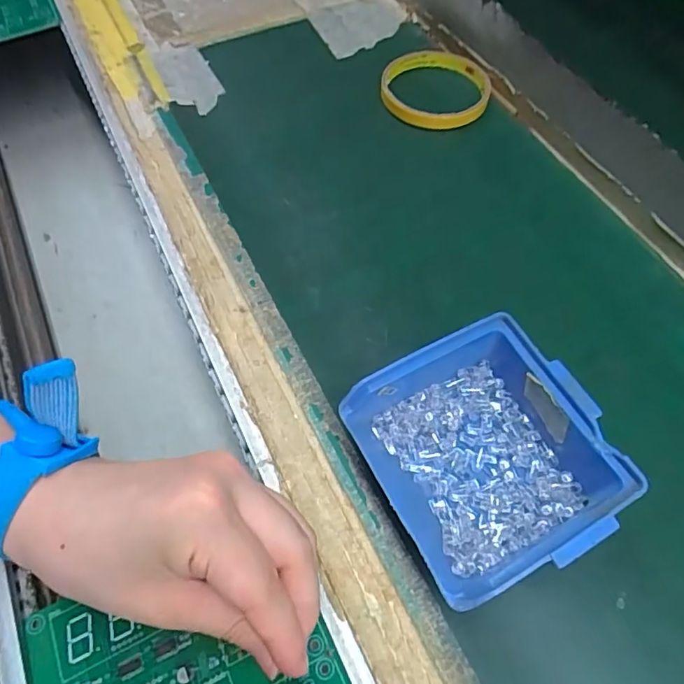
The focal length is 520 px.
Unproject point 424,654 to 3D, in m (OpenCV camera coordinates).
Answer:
(0.036, 0.135, 0.225)

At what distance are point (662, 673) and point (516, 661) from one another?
6.2 cm

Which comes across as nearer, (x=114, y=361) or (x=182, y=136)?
(x=182, y=136)

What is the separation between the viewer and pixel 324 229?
34.6cm

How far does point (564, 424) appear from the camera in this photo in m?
0.243

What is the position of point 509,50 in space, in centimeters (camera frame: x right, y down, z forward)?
(12.1, -21.1, 37.7)

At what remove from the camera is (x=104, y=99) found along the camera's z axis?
425mm

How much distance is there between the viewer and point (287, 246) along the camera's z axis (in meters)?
0.337

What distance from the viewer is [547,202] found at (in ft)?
1.166

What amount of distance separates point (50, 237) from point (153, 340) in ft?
0.560

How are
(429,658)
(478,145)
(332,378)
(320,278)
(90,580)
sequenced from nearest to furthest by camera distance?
(90,580)
(429,658)
(332,378)
(320,278)
(478,145)

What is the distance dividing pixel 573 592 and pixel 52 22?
62.6 cm

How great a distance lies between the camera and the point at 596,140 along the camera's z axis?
13.24 inches

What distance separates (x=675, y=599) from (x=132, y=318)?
0.417 meters

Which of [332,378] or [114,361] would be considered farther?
[114,361]

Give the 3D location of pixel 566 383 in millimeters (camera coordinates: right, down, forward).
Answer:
(101, 19, 234)

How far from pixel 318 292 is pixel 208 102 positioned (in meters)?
0.205

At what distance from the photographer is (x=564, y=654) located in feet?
0.736

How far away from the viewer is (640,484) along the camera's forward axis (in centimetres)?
21.4

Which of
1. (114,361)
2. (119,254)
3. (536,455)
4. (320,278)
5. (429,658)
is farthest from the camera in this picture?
(119,254)

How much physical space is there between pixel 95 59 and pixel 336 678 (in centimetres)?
48.6

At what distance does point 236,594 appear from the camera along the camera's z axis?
18.4cm
